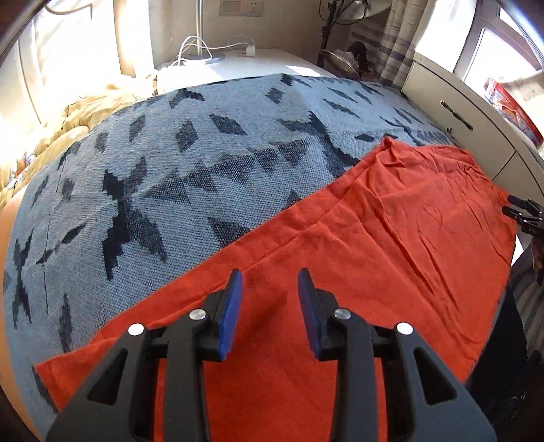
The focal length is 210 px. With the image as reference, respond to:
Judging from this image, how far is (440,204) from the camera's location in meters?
0.20

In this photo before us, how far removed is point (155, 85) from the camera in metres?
0.43

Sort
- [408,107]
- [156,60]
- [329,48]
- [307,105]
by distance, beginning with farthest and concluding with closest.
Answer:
1. [329,48]
2. [156,60]
3. [408,107]
4. [307,105]

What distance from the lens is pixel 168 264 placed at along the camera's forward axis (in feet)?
0.47

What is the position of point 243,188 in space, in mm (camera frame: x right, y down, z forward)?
(-25, -32, 187)

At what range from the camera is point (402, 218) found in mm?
180

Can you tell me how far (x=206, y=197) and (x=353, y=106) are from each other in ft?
1.09

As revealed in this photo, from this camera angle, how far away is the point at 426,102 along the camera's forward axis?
447 mm

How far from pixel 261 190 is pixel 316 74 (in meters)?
0.53

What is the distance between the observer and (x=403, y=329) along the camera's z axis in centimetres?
6.0

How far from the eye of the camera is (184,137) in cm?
22.4

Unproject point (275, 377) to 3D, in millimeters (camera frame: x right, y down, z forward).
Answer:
(3, 96, 105)

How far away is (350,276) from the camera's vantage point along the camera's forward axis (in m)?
0.15

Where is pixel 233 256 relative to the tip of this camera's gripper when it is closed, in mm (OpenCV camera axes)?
(-26, -12, 16)

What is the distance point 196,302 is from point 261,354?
0.05m

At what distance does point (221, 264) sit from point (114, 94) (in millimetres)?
605

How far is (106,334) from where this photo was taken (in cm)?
9.9

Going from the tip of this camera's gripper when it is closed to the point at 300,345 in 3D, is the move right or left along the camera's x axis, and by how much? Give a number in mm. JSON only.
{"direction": "right", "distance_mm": 19}

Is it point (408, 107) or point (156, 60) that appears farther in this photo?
point (156, 60)

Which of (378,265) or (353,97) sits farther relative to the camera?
(353,97)

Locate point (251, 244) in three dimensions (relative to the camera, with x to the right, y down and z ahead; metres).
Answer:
(-0.014, 0.015, 0.152)

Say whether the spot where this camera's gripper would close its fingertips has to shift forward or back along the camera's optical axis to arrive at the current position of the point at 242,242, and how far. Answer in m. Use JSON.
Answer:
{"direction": "forward", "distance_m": 0.023}

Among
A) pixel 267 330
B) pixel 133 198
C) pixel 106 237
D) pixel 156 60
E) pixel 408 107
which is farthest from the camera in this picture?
pixel 156 60

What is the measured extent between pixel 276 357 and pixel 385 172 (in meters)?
0.21

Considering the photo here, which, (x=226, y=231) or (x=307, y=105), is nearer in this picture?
(x=226, y=231)

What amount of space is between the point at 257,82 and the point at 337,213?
32.6 centimetres

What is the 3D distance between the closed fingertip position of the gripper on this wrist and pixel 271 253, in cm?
2.4
